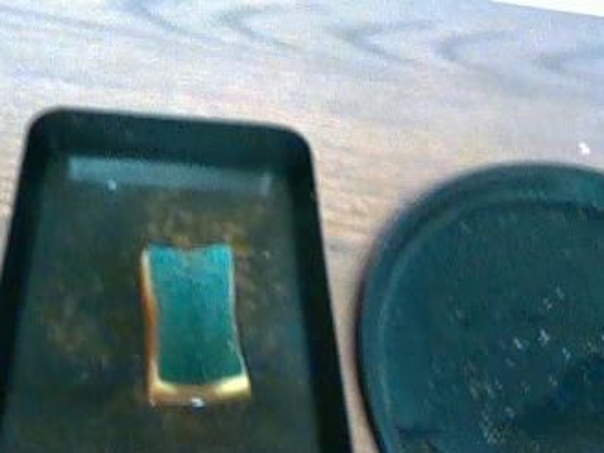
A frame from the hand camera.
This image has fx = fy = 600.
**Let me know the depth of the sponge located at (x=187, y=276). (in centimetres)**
34.1 centimetres

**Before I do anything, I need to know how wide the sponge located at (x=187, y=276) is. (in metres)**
0.049 metres

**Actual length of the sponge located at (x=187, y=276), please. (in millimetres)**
88 millimetres

